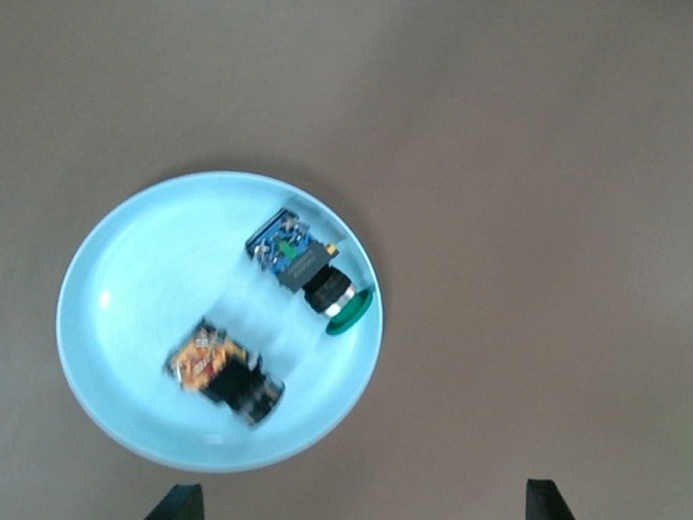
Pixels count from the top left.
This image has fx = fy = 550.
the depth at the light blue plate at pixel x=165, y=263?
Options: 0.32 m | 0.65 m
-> 0.32 m
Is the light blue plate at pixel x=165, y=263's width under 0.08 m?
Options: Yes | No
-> No
